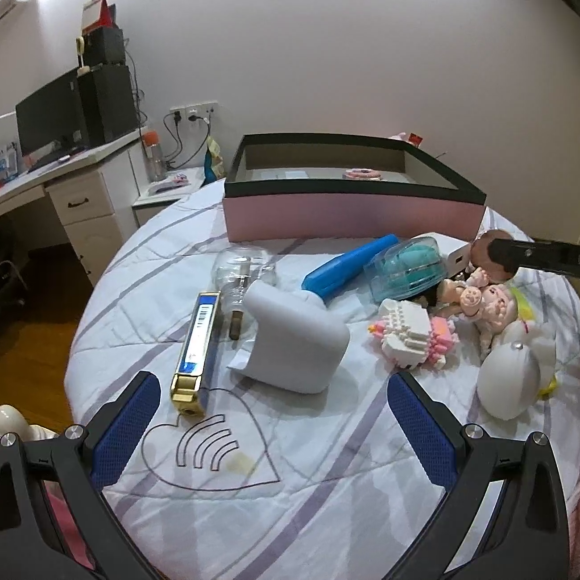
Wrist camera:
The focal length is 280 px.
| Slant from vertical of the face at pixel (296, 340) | 30 deg |
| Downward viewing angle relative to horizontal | 42 deg |
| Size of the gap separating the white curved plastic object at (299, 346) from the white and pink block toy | 2.9 centimeters |
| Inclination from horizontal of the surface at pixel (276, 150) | 73 deg |
